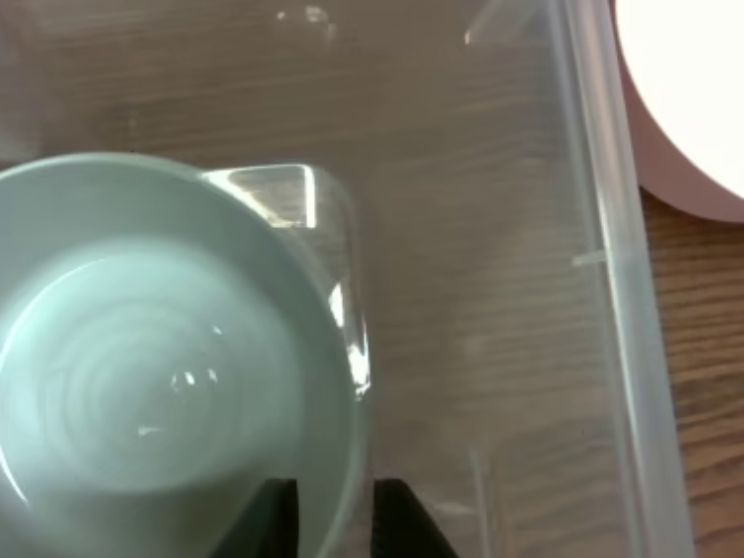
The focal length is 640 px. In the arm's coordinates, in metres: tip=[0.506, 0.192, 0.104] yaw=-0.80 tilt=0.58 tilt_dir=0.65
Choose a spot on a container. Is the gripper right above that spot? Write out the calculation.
Container: at (382, 60)
Where the gripper would land: (301, 459)
Offset right in the image: about 0.028 m
Offset up in the image: about 0.131 m
Image right, in the arm's axes = (cos(yaw), sin(yaw)) = (cos(-0.80), sin(-0.80)) = (0.697, -0.717)
Image up, in the arm's axes = (-sin(yaw), cos(yaw)) = (0.717, 0.697)
Move = offset right * image right + offset up * image up = 0.028 * (0.697, -0.717) + 0.131 * (0.717, 0.697) = (0.113, 0.071) m
New position = tip + move = (0.506, 0.192) + (0.113, 0.071) = (0.619, 0.263) m
Length of the move = sqrt(0.113^2 + 0.071^2) = 0.133 m
Lined up (within 0.02 m)? 0.133 >= 0.02, so no
